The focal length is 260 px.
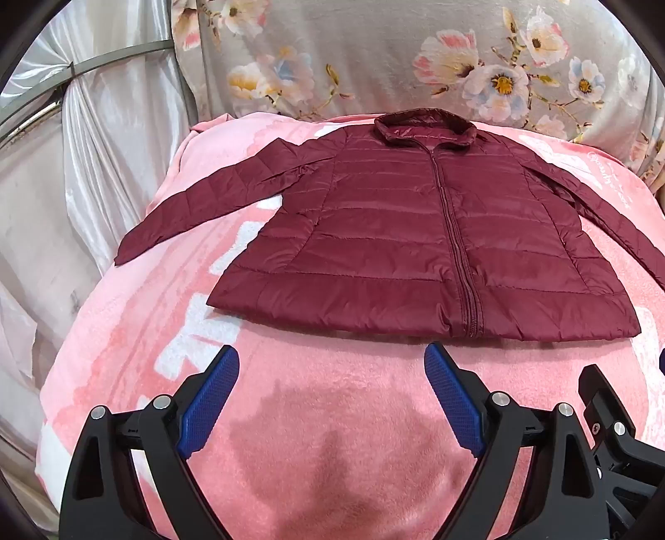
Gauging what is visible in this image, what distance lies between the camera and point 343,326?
205 mm

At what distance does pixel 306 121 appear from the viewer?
27.32 inches

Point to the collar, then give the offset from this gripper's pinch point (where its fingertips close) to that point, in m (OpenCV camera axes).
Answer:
[424, 129], offset (0.214, -0.386, 0.373)

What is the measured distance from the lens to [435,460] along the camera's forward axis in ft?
0.47

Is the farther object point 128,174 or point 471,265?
point 128,174

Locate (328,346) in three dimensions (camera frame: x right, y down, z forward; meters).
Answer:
(-0.004, 0.060, 0.226)

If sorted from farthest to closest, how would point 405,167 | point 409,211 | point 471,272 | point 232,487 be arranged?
point 405,167, point 409,211, point 471,272, point 232,487

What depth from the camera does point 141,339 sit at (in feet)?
0.83

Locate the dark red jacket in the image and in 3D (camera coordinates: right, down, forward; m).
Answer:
(416, 249), at (0.085, -0.030, 0.254)

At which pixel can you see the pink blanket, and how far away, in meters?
(333,436), 0.171 meters

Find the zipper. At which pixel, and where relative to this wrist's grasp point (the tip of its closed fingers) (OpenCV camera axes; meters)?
(455, 241), offset (0.137, -0.077, 0.133)

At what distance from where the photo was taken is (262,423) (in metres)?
0.18

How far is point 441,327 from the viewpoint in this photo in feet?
0.60

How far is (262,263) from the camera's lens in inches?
11.03

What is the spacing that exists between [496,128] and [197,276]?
0.79 meters

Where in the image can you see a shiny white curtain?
(104, 125)

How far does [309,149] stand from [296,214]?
23.0cm

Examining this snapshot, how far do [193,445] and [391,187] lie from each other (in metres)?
0.38

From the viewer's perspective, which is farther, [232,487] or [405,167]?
[405,167]

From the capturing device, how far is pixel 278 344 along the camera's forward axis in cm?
23.4

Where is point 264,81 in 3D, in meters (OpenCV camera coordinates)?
(-0.199, -0.574, 0.565)

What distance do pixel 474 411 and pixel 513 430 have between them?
1.6 cm
